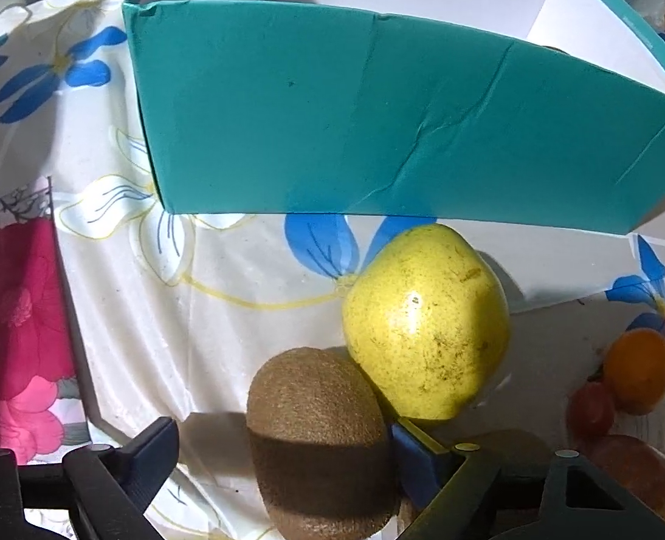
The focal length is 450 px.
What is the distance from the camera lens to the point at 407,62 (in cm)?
14.3

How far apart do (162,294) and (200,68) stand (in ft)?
0.313

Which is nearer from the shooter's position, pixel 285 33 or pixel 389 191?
pixel 285 33

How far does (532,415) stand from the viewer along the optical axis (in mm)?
187

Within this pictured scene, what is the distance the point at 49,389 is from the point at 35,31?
30.1 centimetres

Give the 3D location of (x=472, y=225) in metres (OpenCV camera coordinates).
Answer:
(0.075, -0.024, 0.234)

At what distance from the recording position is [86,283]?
0.179 m

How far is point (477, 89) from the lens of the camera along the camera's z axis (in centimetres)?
15.4

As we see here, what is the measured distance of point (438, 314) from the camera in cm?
13.9

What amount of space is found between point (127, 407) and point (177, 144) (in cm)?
10.5

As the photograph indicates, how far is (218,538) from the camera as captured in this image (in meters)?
0.139

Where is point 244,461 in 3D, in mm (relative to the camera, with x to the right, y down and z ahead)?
(-32, 71, 156)

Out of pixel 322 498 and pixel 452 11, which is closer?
pixel 322 498

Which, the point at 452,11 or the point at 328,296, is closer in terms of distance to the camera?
the point at 328,296

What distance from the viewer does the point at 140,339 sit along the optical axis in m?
0.172

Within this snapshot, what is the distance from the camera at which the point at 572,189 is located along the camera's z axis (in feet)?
0.703

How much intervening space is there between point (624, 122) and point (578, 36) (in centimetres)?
17.6

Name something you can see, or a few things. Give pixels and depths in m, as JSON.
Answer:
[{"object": "orange fruit", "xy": [637, 370], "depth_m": 0.173}, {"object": "red apple", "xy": [643, 479], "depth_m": 0.125}, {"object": "teal box", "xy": [369, 115], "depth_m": 0.164}, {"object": "yellow pear-like fruit", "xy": [427, 327], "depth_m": 0.139}, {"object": "dark red grape", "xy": [591, 409], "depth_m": 0.175}, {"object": "brown kiwi", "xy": [321, 443], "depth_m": 0.121}]
